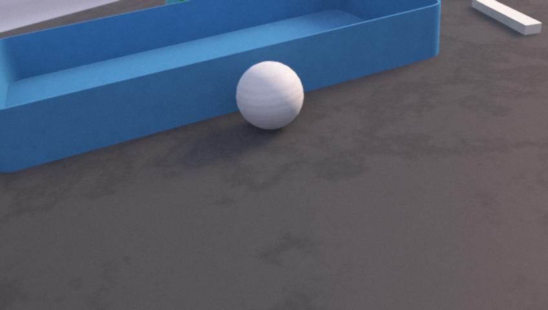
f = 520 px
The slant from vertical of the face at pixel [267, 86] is 39°.
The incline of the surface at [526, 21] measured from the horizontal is 1°.
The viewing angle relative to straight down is 60°.
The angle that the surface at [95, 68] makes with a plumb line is 90°.
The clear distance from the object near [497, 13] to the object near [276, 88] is 207 mm.
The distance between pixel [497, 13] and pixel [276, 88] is 257 mm.
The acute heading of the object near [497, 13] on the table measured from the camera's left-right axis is 84°.
